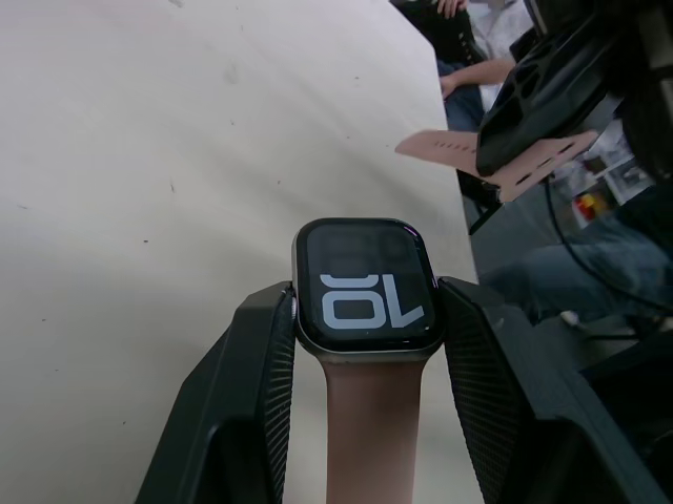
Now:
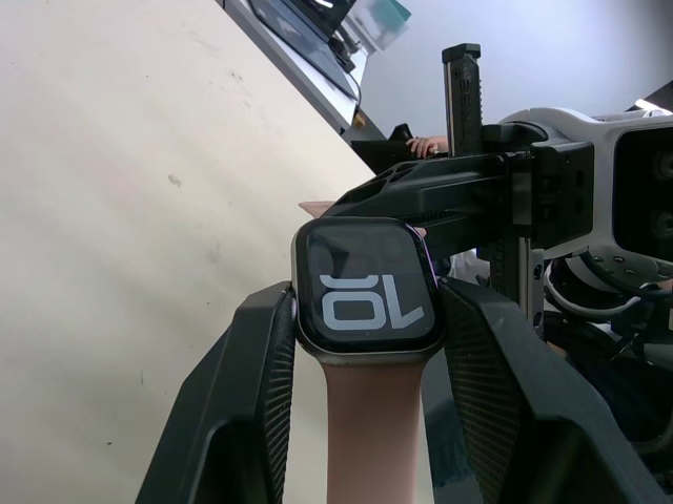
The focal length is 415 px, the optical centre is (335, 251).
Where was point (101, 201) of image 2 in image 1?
[116, 41]
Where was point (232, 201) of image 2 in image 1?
[261, 44]
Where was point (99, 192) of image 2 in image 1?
[112, 32]
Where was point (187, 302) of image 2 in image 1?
[230, 144]
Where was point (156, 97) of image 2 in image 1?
out of view
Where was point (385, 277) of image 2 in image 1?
moved
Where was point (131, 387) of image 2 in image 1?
[188, 223]
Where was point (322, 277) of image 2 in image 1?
moved
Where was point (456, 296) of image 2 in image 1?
on the gripper
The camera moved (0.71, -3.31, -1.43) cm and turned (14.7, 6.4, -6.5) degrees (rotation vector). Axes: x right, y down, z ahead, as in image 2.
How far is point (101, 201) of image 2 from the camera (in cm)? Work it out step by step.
In image 1: (116, 41)
Lens distortion: small
Corrected for the turn = (116, 41) rotated by (-14.7, -6.4, 6.5) degrees = (98, 129)
Parallax in y = 129 - 201 = -72 px
Pixels from centre = 129 - 251 = -122 px
Depth = (focal length × move down - pixels from centre × move ahead) / parallax = (415 × (-3.31) - (-122) × (-1.43)) / (-72) = (-1373.65 - 174.46) / (-72) = -1548.11 / (-72) = 21.5 cm
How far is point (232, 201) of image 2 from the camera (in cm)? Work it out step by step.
In image 1: (261, 44)
Lens distortion: small
Corrected for the turn = (261, 44) rotated by (-14.7, -6.4, 6.5) degrees = (238, 152)
Parallax in y = 152 - 201 = -49 px
Pixels from centre = 152 - 251 = -99 px
Depth = (focal length × move down - pixels from centre × move ahead) / parallax = (415 × (-3.31) - (-99) × (-1.43)) / (-49) = (-1373.65 - 141.57) / (-49) = -1515.22 / (-49) = 30.9 cm
